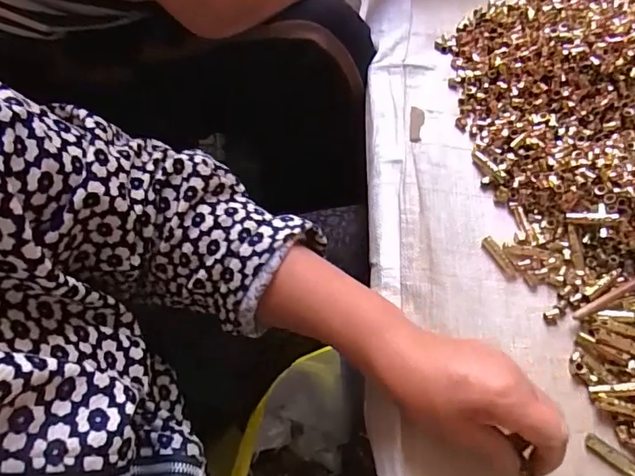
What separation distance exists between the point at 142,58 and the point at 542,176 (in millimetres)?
419

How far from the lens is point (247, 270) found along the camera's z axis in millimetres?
335

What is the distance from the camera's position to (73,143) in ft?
1.001

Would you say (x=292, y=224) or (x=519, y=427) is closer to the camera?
(x=519, y=427)

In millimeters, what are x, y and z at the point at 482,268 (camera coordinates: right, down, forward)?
(140, 25, 415)

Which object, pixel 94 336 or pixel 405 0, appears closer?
pixel 94 336

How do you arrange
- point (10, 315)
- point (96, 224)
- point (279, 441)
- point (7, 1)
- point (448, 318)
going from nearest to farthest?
point (10, 315), point (96, 224), point (448, 318), point (7, 1), point (279, 441)

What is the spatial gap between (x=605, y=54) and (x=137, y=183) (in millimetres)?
454

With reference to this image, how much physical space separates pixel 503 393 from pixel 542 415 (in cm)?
2.5

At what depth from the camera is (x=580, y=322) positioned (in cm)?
39.2

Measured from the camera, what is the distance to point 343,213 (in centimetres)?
50.7

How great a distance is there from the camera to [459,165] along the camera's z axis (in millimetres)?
468

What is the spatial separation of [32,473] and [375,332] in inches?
7.63

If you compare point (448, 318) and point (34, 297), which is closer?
point (34, 297)

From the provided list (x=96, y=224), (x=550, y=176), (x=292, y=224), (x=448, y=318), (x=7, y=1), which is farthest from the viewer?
(x=7, y=1)

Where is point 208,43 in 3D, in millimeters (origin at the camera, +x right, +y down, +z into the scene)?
(-109, -196, 508)

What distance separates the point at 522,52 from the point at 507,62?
0.067 feet

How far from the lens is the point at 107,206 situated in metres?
0.307

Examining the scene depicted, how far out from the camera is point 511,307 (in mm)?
402

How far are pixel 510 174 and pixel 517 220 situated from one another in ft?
0.144

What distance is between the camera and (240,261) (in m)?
0.337

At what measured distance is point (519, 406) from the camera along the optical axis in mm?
283

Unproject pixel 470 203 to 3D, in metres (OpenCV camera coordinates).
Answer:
(0.140, -0.031, 0.448)
